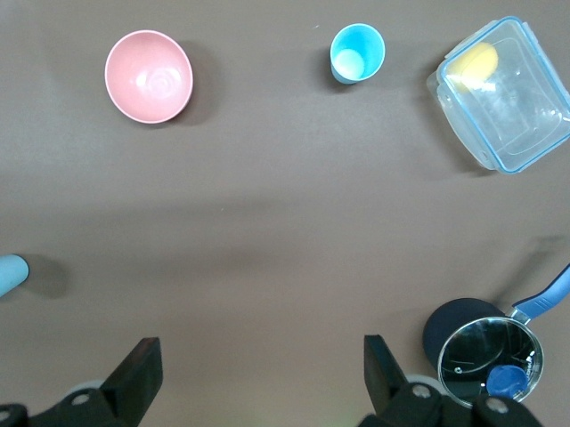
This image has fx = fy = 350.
The real-world width of the pink bowl @ (149,80) is close to 134 millimeters.
The pink bowl @ (149,80) has a depth from the camera of 558 millimeters.
